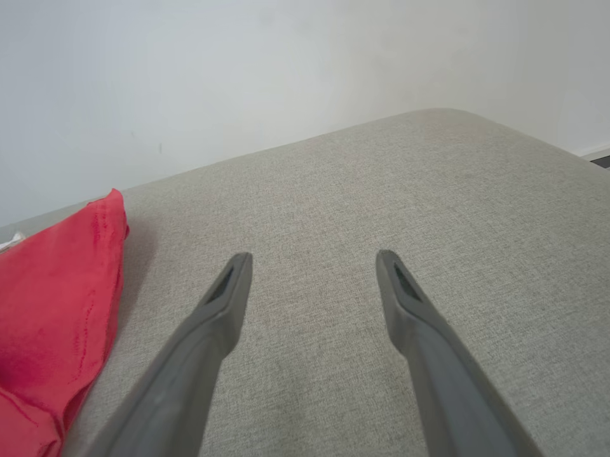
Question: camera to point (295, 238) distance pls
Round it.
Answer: 0.24 metres

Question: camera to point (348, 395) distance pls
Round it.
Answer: 0.14 metres

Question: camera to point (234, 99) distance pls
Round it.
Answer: 0.56 metres

